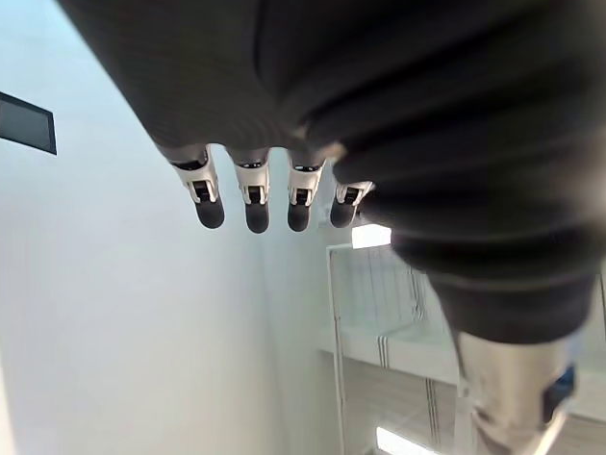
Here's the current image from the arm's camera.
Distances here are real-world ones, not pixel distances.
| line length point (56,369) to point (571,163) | 5.7 feet |
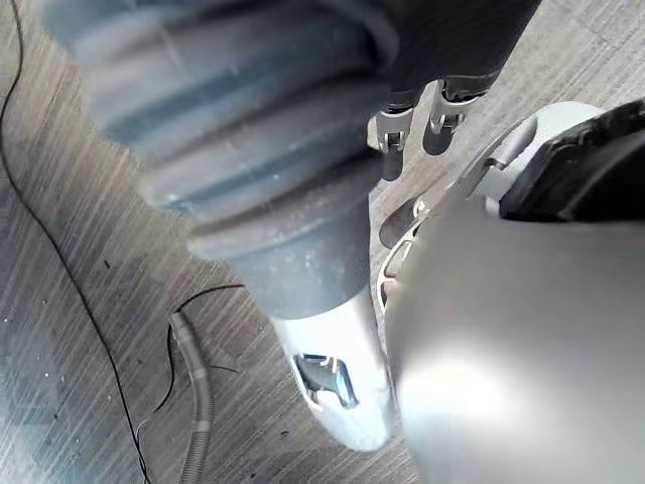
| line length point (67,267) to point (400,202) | 2.7 feet |
